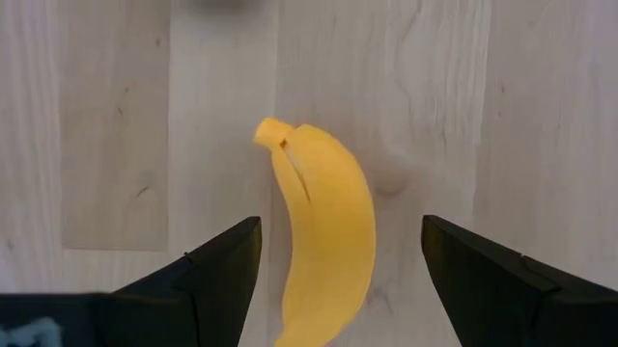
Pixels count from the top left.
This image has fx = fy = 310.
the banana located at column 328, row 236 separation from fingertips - 0.005m
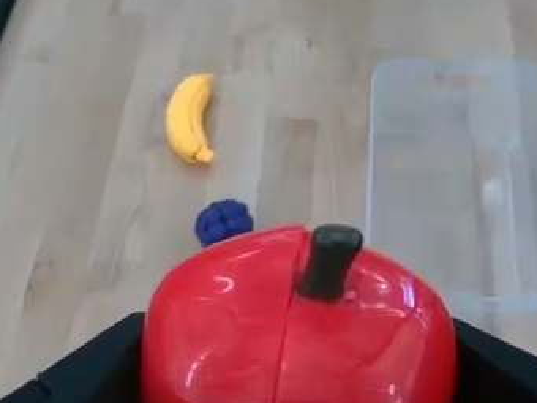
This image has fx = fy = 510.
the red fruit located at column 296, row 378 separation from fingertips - 0.035m
